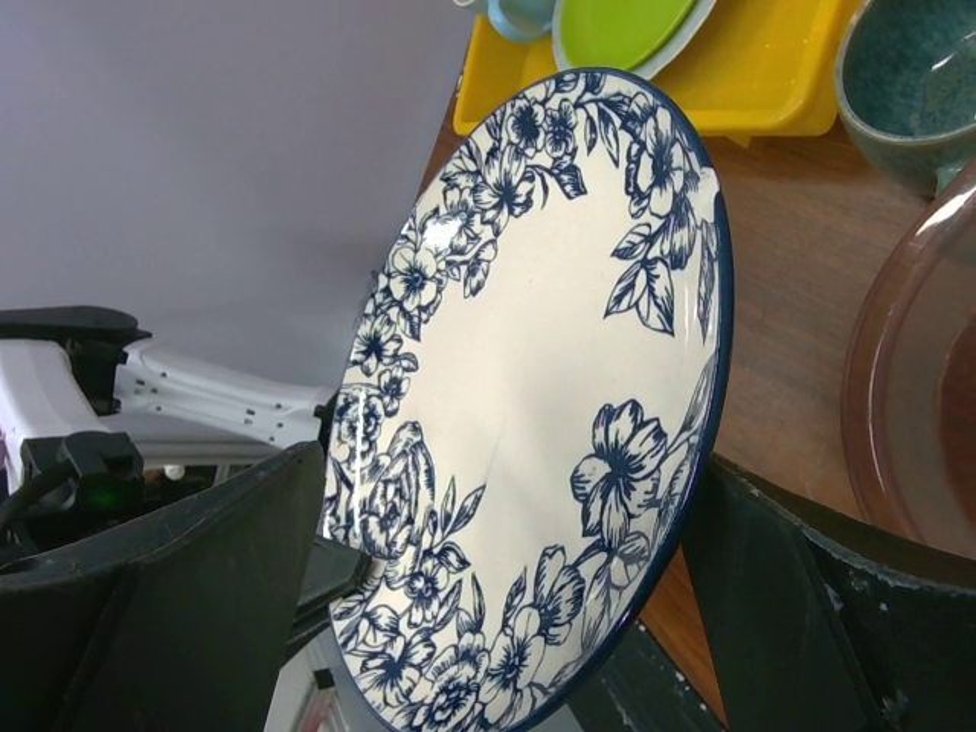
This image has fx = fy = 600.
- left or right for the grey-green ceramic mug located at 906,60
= right
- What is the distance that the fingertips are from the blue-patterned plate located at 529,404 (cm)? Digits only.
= 4.5
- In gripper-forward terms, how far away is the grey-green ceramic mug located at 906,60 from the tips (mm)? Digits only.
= 237
